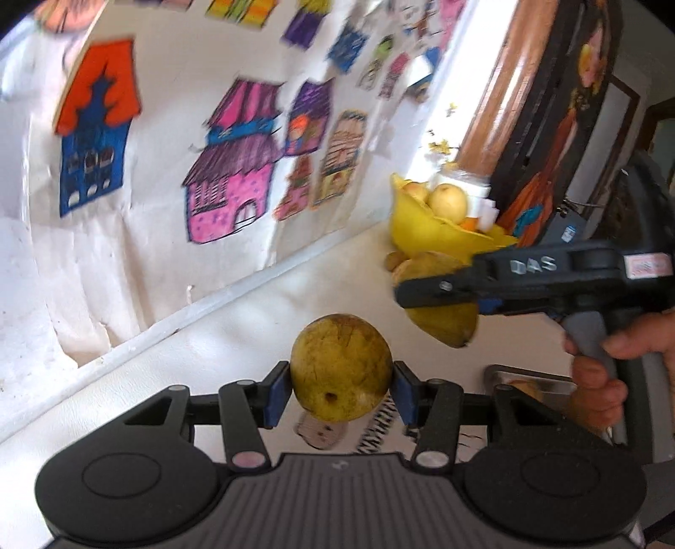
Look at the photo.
Operator: Work out how much farther the spot at pixel (411,254) lies from the camera than the spot at pixel (481,331) does.
[A] 9.7 centimeters
[B] 6.3 centimeters
[C] 14.8 centimeters
[D] 22.8 centimeters
Robot: B
Operator: Say the depth of the spot at pixel (498,352).
[A] 35.5 centimeters
[B] 19.1 centimeters
[C] 65.8 centimeters
[D] 10.3 centimeters
Robot: A
Operator: Please report the distance between the lens and the spot at pixel (349,223).
[A] 41.9 centimeters
[B] 64.9 centimeters
[C] 27.1 centimeters
Robot: A
Operator: Would the spot at pixel (215,450) be farther from the viewpoint than the spot at pixel (490,372)?
[A] No
[B] Yes
Robot: A
Operator: Is distance camera to the spot at pixel (238,329) smaller than 20 centimeters?
[A] Yes
[B] No
Robot: B
Operator: The spot at pixel (481,331) to the spot at pixel (498,352), how far?
[A] 5.5 centimeters
[B] 2.7 centimeters
[C] 3.9 centimeters
[D] 1.9 centimeters
Robot: C
